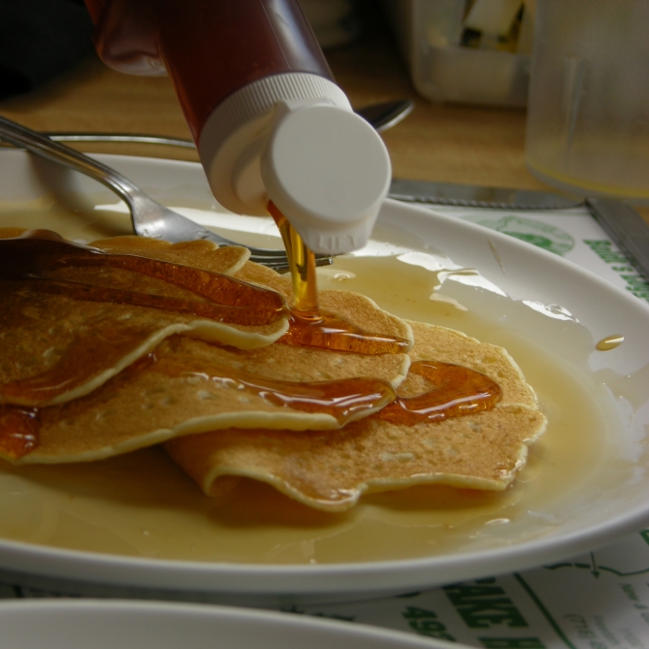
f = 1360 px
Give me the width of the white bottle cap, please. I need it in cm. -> In reality, the white bottle cap is 4 centimeters wide.
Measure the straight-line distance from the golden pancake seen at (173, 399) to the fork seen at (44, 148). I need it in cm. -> distance from the golden pancake seen at (173, 399) to the fork seen at (44, 148) is roughly 19 centimeters
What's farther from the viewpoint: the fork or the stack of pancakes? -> Depth comparison of the fork and the stack of pancakes: the farther is the fork.
